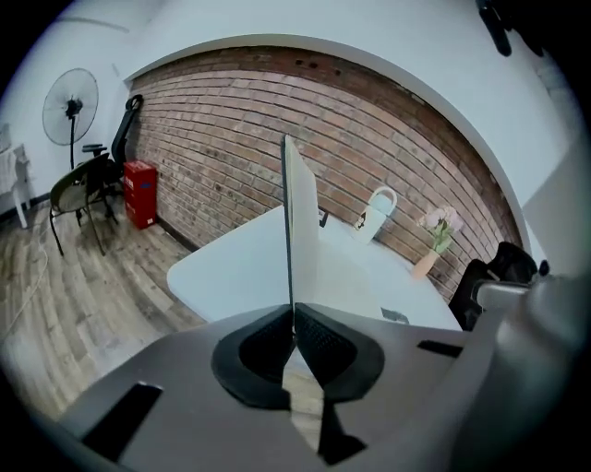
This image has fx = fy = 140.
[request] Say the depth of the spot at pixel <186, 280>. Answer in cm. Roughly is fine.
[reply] 13 centimetres.
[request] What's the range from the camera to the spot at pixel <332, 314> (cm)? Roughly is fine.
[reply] 8 centimetres.
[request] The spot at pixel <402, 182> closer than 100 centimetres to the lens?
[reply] Yes.
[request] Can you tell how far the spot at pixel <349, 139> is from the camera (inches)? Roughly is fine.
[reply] 19 inches.
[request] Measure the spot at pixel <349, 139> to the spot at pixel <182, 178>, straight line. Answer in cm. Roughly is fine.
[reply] 104 centimetres.
